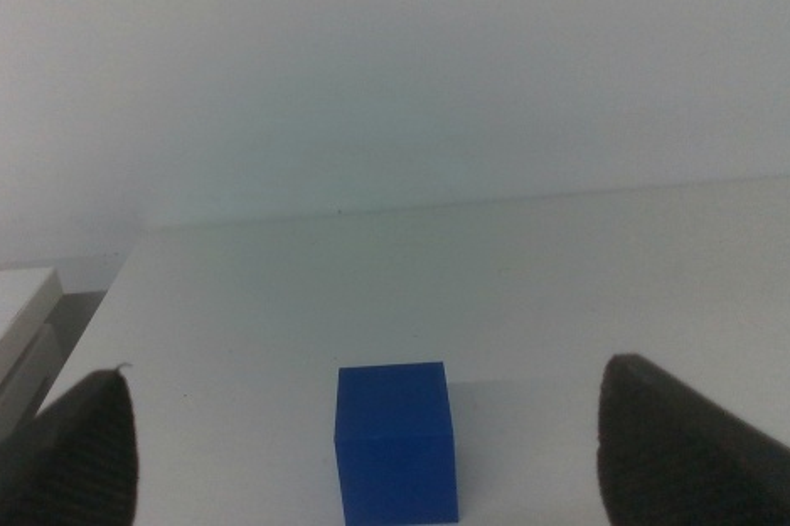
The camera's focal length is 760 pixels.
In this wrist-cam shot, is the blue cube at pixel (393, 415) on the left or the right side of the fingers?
right
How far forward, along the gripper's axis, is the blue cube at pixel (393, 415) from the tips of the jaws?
16.8 centimeters
